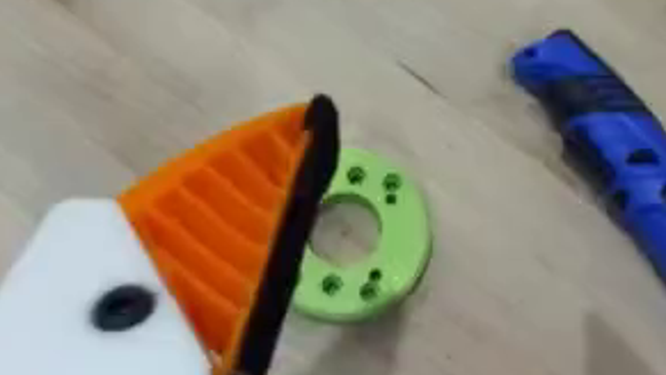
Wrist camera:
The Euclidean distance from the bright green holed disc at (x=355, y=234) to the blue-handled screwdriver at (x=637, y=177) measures 15.0cm.
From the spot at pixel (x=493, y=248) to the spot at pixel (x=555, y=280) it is 3.7cm.
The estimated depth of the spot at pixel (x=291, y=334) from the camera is 43.9cm.
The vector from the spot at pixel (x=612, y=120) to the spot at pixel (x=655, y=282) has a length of 9.3cm.
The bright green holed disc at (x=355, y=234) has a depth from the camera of 45.0cm.
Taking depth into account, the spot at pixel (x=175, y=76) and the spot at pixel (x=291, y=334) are 15.4cm apart.
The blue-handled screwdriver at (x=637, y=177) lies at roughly 41.8cm from the camera.
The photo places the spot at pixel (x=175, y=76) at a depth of 47.8cm.
